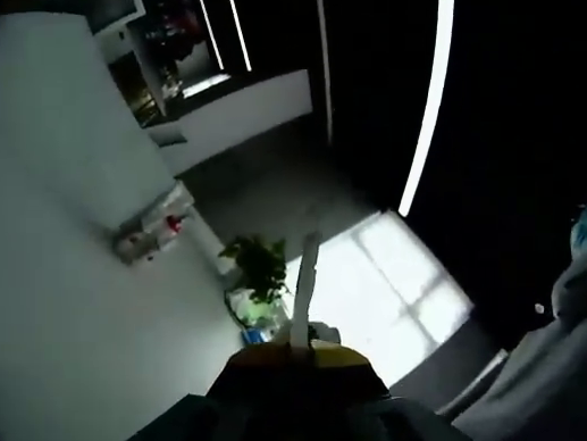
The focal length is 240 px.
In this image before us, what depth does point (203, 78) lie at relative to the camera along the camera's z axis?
5026 mm

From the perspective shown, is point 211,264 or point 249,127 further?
point 249,127

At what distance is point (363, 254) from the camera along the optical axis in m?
2.79

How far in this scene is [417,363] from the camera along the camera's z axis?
6.406 feet

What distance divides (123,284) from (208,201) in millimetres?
3153

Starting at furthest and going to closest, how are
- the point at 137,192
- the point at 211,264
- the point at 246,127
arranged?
1. the point at 246,127
2. the point at 211,264
3. the point at 137,192

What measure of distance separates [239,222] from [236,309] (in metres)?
2.18

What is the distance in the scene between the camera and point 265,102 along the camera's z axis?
9.359ft

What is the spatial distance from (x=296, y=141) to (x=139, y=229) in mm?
3861

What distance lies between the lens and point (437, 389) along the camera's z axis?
1723 millimetres

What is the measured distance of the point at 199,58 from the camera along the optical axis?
457.8 cm

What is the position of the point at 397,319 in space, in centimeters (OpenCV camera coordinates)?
(112.8, 106.9, 227.5)

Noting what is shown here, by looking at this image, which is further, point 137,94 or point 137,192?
point 137,94

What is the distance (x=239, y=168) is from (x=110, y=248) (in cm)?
346.1

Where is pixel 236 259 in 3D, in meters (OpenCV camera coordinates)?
(-0.280, 0.190, 1.152)

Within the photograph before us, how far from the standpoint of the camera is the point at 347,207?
3.11 meters

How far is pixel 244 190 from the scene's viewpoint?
3.40 metres
